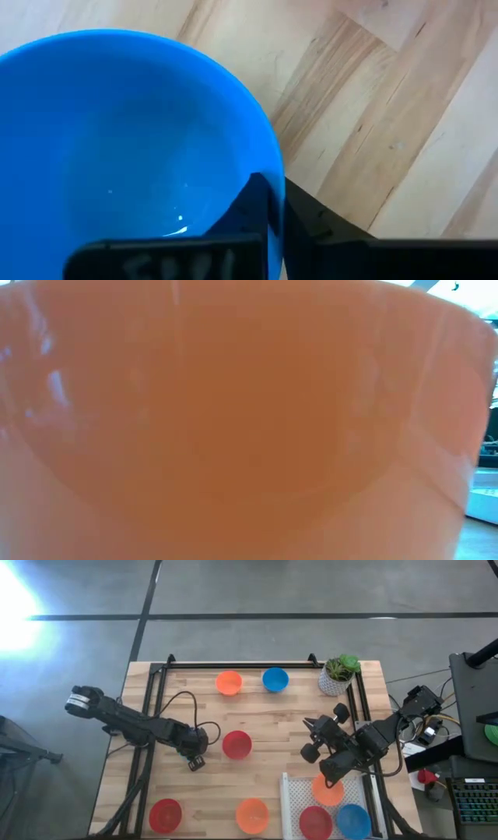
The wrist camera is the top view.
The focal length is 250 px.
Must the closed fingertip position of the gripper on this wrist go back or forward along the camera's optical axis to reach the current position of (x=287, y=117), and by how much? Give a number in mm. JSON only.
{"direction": "forward", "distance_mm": 24}

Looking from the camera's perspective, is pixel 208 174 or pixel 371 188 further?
pixel 371 188

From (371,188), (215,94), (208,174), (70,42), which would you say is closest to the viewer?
(70,42)

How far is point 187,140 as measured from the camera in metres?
0.12

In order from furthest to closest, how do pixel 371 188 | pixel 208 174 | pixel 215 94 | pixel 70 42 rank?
pixel 371 188 > pixel 208 174 > pixel 215 94 > pixel 70 42

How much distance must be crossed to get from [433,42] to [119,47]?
0.522 ft

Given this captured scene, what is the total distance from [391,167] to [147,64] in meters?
0.14

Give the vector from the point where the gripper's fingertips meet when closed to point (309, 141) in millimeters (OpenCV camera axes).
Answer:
(21, -19, 28)

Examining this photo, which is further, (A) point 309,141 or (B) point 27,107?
(A) point 309,141

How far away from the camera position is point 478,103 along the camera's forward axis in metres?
0.15

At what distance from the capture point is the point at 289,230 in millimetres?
79

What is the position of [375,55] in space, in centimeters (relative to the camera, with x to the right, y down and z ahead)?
(6.7, -4.7, 13.6)

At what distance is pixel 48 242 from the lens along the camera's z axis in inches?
4.40

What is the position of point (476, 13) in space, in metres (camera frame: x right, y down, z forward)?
(0.127, -0.072, 0.141)

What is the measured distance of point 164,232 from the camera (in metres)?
0.13

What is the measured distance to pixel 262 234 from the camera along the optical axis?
0.06 m

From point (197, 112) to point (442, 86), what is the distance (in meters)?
0.14

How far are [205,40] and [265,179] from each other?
0.236 feet

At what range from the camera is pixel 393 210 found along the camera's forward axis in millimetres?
154

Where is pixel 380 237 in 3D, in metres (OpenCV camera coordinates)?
(0.080, 0.059, 0.155)

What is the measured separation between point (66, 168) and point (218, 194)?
72 mm

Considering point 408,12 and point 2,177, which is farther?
point 408,12

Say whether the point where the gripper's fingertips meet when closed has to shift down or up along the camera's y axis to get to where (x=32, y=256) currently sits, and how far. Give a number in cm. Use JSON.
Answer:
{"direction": "down", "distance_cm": 3.0}

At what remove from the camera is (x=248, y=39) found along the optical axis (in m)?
0.12

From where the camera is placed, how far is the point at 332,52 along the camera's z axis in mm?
132

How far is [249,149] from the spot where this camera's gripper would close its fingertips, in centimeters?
1.9

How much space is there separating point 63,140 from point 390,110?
0.17 metres
